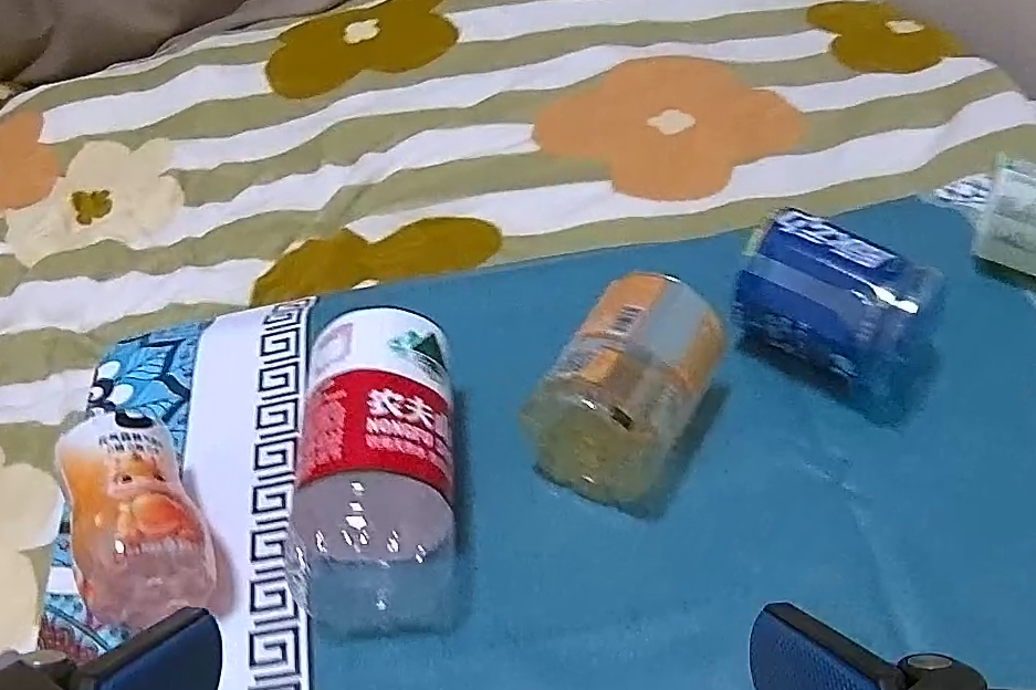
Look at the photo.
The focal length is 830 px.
Estimate the yellow-orange cup at pixel [630, 388]'s real width, not how big it looks in the image. Tell me briefly. Maybe 0.059 m.
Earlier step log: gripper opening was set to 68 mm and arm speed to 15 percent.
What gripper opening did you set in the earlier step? The gripper opening was set to 68 mm.
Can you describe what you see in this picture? Several plastic bottles or containers with colourful labels lie on a blue mat over a striped, flowered cloth, with two dark gripper tips at the bottom edge.
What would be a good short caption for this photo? Colourful plastic containers on a blue mat
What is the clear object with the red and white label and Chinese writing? A plastic bottle
The length of the yellow-orange cup at pixel [630, 388] is what? Tell me briefly. Around 0.096 m, longest side.
